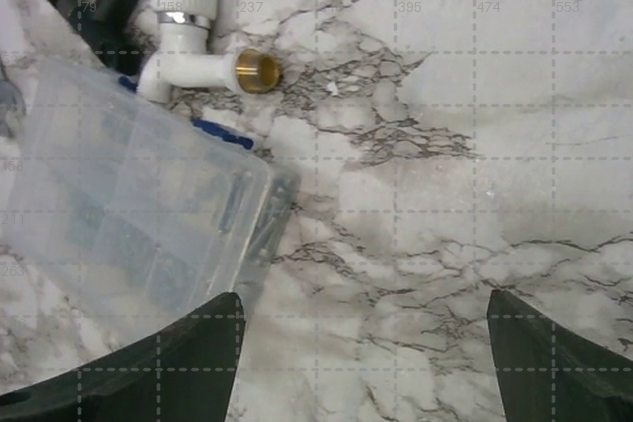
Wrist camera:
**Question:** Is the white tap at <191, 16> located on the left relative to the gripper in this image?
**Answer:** Yes

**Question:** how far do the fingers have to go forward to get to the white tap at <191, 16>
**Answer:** Approx. 21.2 cm

